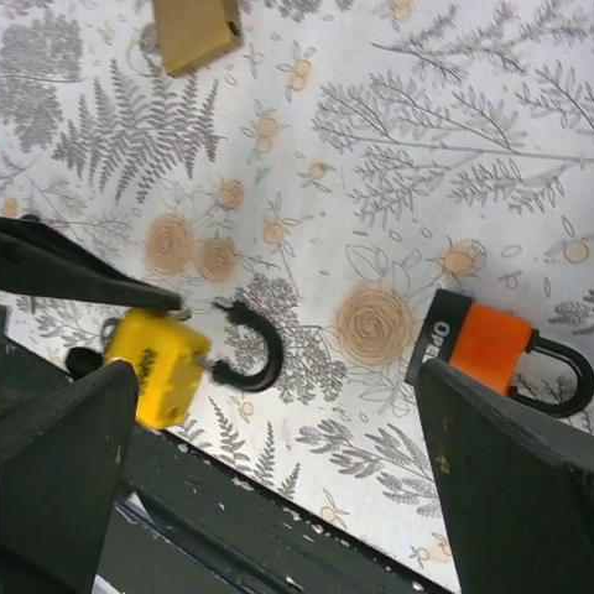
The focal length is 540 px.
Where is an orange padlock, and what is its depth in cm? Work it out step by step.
Pixel: (475, 337)
Edges: (420, 334), (592, 391)
Apparent size = sqrt((592 - 420)^2 + (391 - 334)^2) = 181 px
Actual size: about 7.2 cm
Distance from the camera = focal length * actual size / apparent size = 540 * 7.2 / 181 = 21.5 cm
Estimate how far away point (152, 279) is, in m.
0.350
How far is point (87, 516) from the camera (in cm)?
11.1
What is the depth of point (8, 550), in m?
0.079
